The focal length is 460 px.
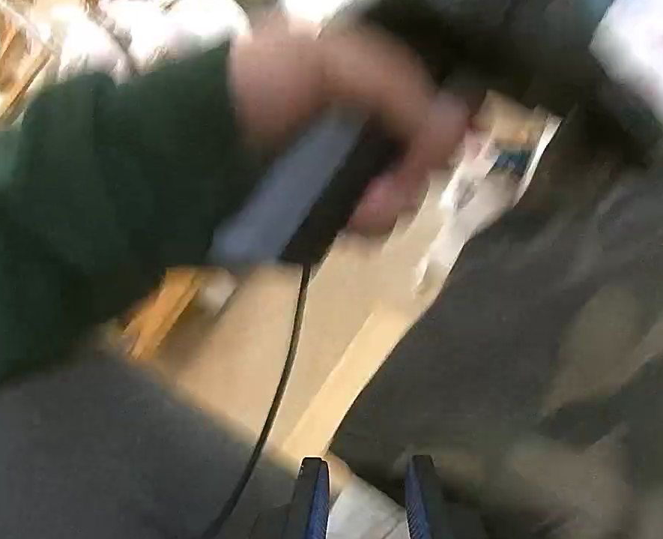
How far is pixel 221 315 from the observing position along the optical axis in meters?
1.382

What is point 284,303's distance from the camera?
3.989 feet

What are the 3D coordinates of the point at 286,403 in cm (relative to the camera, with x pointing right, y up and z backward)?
(-10.0, -28.9, -96.9)

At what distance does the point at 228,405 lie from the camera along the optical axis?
3.627 feet

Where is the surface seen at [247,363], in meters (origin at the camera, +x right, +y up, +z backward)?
(-0.218, -0.238, -1.156)

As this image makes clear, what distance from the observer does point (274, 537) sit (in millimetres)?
82

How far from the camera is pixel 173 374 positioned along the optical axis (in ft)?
4.462

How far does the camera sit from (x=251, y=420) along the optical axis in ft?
3.368

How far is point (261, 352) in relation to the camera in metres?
1.151

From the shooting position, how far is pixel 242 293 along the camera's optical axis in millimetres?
1374

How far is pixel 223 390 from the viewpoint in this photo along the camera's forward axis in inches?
45.52
